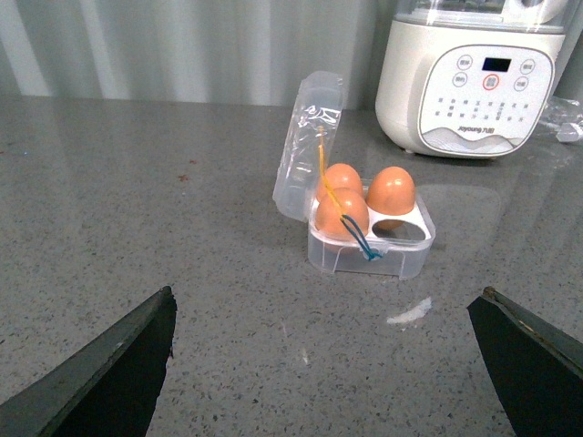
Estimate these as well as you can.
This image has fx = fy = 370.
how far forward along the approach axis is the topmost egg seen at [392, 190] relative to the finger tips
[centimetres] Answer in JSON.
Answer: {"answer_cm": 19.4}
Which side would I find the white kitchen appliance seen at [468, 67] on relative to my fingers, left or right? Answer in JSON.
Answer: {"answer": "right"}
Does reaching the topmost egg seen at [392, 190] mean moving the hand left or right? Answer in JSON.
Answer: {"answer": "right"}
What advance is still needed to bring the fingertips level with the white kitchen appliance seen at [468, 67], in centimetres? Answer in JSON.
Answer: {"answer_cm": 37.0}
